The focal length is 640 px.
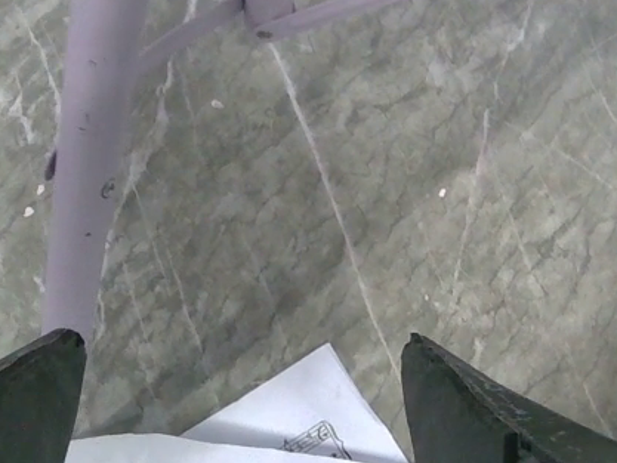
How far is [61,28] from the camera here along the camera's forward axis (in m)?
0.284

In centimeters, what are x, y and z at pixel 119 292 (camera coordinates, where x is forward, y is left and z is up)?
(26.0, 7.9, -2.5)

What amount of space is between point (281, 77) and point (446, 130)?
0.258 ft

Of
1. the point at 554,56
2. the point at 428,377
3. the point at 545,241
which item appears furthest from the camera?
the point at 554,56

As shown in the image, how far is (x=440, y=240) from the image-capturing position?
286 mm

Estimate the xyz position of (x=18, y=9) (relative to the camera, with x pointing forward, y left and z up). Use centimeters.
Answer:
(28.4, 13.1, 10.0)

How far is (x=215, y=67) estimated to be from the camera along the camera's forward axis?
0.954 ft

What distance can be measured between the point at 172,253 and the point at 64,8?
0.407 ft

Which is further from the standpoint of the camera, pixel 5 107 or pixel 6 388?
pixel 5 107

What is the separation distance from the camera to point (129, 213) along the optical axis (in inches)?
10.58

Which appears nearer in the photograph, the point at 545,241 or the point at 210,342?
the point at 210,342

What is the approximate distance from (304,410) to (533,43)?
205 millimetres

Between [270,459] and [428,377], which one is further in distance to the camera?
[270,459]

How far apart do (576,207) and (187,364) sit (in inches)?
7.42

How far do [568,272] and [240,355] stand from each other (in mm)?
151

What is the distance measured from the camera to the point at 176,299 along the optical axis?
0.263 metres

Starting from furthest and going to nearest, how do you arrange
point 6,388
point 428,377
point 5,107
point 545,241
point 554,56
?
point 554,56 > point 545,241 > point 5,107 > point 428,377 > point 6,388

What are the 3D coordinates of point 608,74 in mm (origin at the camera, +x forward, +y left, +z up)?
(320, -144, 75)

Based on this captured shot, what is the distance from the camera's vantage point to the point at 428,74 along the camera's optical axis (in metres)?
0.305

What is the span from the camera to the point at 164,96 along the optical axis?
28.4cm

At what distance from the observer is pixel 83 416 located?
0.807ft

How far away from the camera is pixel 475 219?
0.291m

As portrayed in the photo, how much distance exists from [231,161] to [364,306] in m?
0.085
